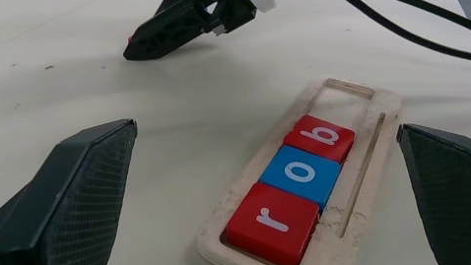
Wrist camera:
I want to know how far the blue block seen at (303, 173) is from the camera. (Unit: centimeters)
19.1

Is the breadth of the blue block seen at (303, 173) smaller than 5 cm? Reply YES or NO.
YES

